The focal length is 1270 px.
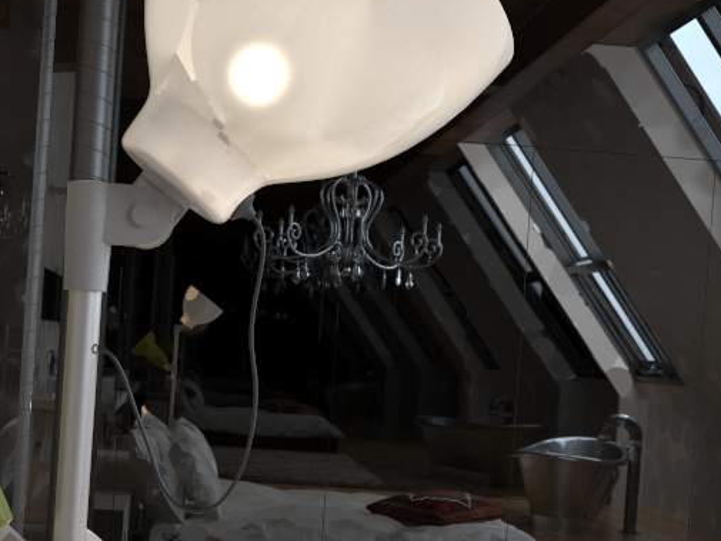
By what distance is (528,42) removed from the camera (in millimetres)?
4648

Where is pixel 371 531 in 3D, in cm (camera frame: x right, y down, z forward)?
(4, 93, 447)

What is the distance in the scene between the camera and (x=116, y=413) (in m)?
4.37

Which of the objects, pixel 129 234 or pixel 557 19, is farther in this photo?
pixel 557 19

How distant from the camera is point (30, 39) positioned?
120 inches

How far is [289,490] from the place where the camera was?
4441 millimetres

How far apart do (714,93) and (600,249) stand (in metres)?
0.69

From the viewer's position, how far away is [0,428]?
2913mm

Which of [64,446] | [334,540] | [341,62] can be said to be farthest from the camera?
[334,540]

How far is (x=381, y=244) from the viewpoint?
14.9 feet

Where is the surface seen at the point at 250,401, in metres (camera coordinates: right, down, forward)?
(-0.39, 0.46, 4.44)

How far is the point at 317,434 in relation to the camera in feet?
14.6

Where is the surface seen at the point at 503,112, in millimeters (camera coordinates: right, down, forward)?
(502, -558, 4619)

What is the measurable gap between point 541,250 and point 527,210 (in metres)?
0.15

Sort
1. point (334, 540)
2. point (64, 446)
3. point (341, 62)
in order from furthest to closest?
point (334, 540), point (64, 446), point (341, 62)

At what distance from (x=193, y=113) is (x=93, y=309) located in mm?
151

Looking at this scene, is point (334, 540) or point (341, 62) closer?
point (341, 62)

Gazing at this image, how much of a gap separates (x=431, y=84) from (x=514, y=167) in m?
3.82

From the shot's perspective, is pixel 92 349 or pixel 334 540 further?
pixel 334 540

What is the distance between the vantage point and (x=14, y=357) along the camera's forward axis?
10.1 ft

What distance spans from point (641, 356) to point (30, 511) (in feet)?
7.37

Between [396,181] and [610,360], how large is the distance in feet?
3.28

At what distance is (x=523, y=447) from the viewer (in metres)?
4.56
